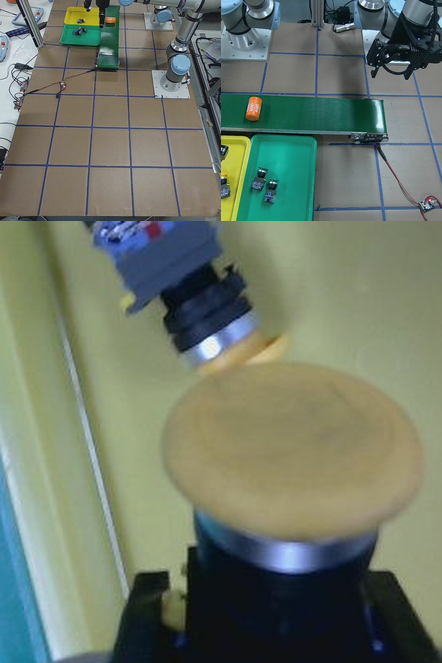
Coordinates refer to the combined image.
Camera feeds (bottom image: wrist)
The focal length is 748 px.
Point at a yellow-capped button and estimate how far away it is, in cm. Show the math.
Position in the image: (293, 451)
Edges: (162, 435), (424, 468)
Size in the image = √((424 − 162)² + (468 − 435)²) = 264 px
Actual size ≈ 4.4 cm
Distance = focal length × actual size / size in the image = 748 × 4.4 / 264 = 12.5 cm
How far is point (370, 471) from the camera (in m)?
0.117
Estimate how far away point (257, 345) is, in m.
0.239
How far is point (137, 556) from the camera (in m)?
0.272
